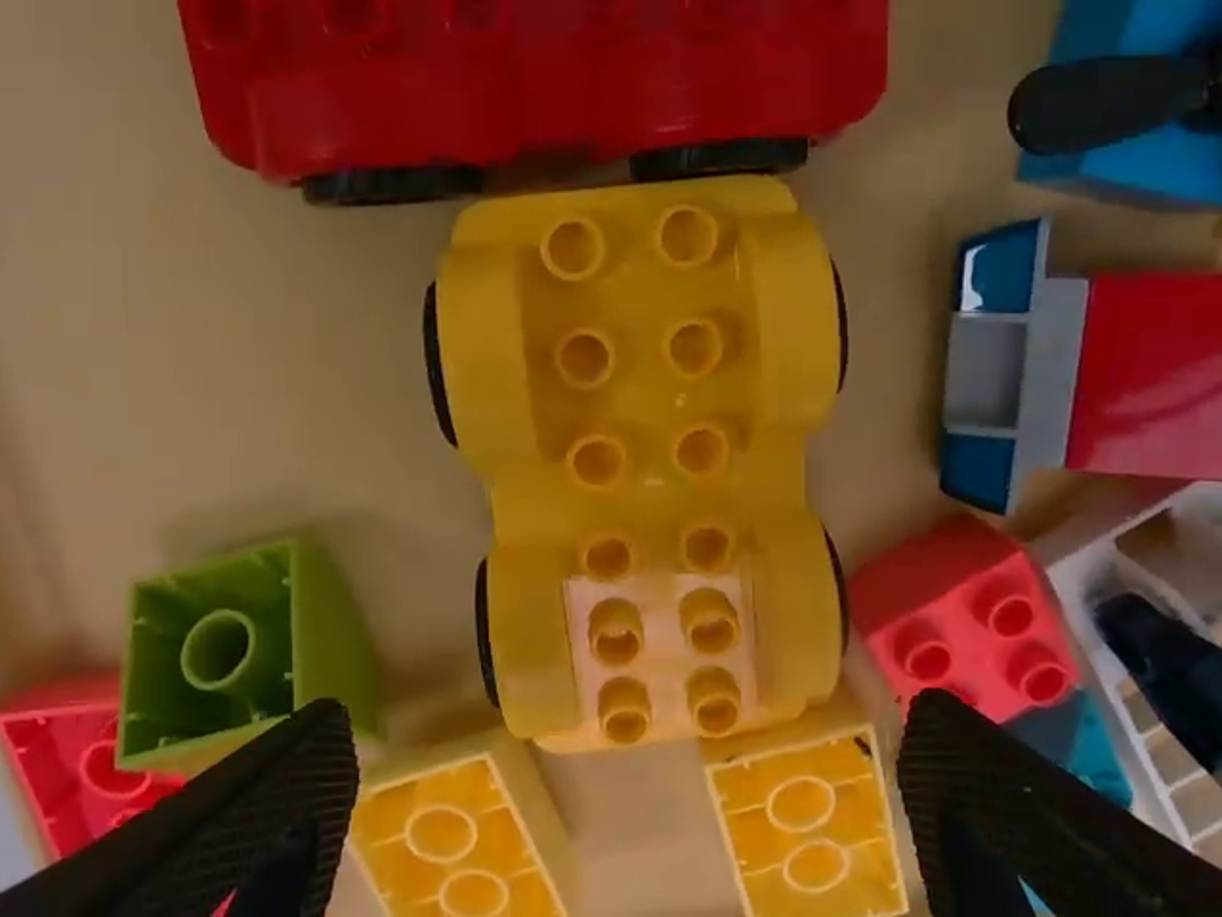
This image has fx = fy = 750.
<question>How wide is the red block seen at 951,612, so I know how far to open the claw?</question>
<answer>Somewhere near 3.3 cm.</answer>
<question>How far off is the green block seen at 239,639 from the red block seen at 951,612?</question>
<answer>The distance is about 12.9 cm.</answer>
